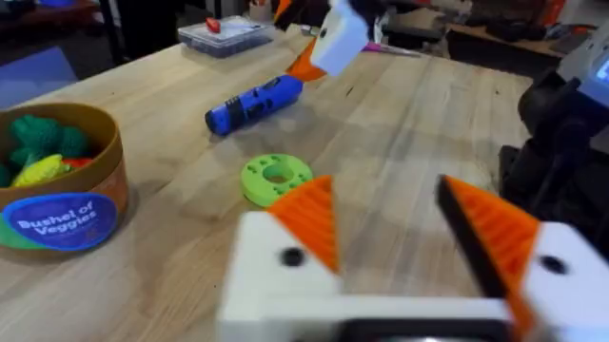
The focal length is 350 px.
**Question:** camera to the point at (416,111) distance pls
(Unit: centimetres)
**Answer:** 63.5 cm

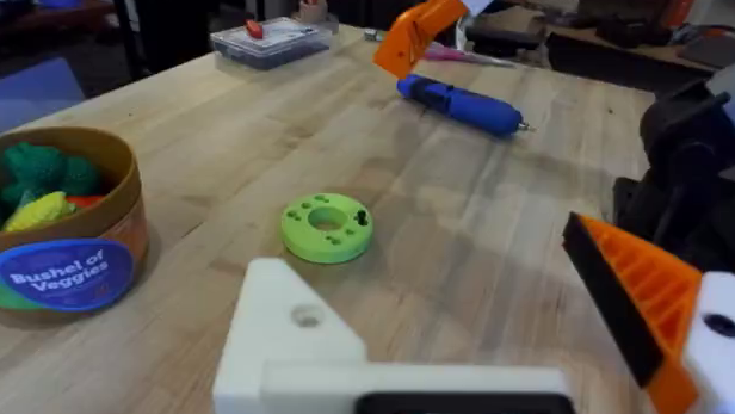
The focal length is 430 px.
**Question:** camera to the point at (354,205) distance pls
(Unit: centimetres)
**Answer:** 43.9 cm

